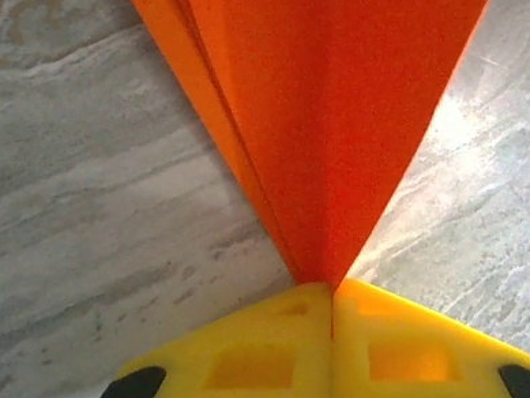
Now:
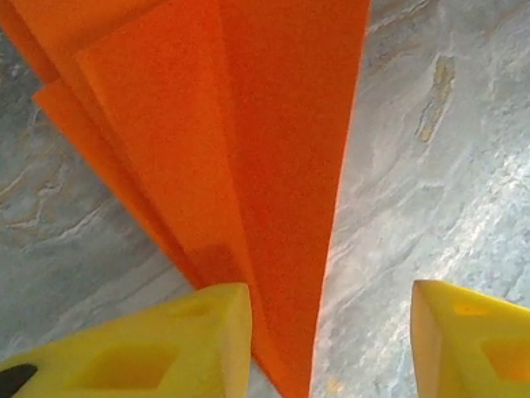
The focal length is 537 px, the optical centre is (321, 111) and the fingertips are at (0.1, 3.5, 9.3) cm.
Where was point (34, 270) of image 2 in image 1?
out of view
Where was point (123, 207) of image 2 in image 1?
[143, 51]
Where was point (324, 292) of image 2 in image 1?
[377, 233]
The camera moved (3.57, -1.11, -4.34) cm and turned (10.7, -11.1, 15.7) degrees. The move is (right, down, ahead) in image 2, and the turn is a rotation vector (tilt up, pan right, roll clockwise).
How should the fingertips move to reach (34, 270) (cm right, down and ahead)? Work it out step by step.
Same point in image 1: out of view, so can't triangulate
Depth ≈ 11.9 cm
Right of the camera = (x - centre x) × depth / focal length = (34 - 321) × 11.9 / 537 = -6.4 cm
Down from the camera = (y - centre y) × depth / focal length = (270 - 111) × 11.9 / 537 = 3.5 cm
From the fingertips = (right, down, depth) - fingertips = (-6.4, 3.5, 11.9) - (0.1, 3.5, 9.3) = (-6.5, 0.0, 2.6) cm
Between the fingers? no
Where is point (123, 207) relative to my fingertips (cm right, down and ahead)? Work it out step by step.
Same point in image 1: (143, 51)
Lens distortion: small
Without the rotation = (143, 51) rotated by (-10.7, 11.1, -15.7) degrees = (256, 186)
Shift in x = 256 - 123 = 133 px
Pixels from centre = 256 - 321 = -65 px
Depth = (focal length × move right - pixels from centre × move ahead) / shift = (537 × 3.57 - (-65) × (-4.34)) / 133 = (1917.09 - 282.1) / 133 = 1634.99 / 133 = 12.3 cm
Right of the camera = (x - centre x) × depth / focal length = (123 - 321) × 12.3 / 537 = -4.5 cm
Down from the camera = (y - centre y) × depth / focal length = (207 - 111) × 12.3 / 537 = 2.2 cm
From the fingertips = (right, down, depth) - fingertips = (-4.5, 2.2, 12.3) - (0.1, 3.5, 9.3) = (-4.6, -1.3, 3.0) cm
Between the fingers? no
